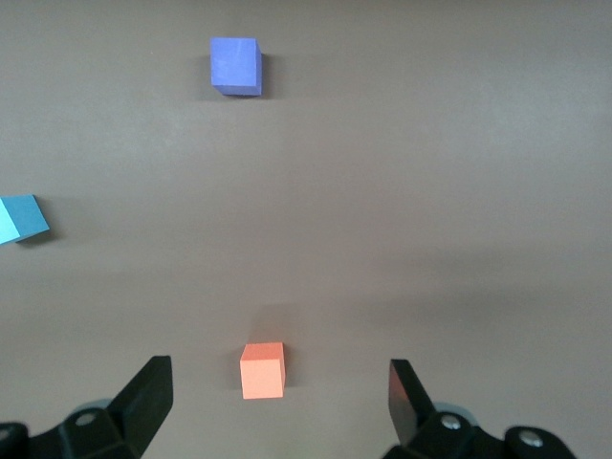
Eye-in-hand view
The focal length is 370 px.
<question>Depth to point 596,229, please. Give it in m.</question>
<answer>0.583 metres.</answer>
<question>Guess how far point 515,248 is from the lens. Give it in m.</question>
<answer>0.587 metres.</answer>
<question>Tell me how far into the scene point 515,94 sits, measured from the camera. Give it in m.</question>
<answer>0.550 metres.</answer>
<question>Is point 117,217 at less than 0.33 metres from the camera?</question>
<answer>No.</answer>
<question>I'd like the distance from the camera to point 21,263. Give it in m.</question>
<answer>0.584 metres.</answer>
